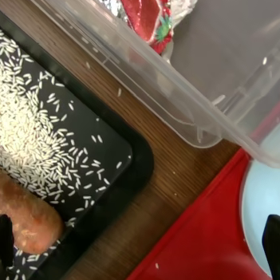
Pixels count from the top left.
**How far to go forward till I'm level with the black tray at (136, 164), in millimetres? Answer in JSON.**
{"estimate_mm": 121}

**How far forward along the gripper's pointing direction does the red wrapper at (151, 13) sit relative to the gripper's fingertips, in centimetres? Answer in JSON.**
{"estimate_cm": 12.7}

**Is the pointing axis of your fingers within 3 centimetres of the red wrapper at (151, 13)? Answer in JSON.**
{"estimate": false}

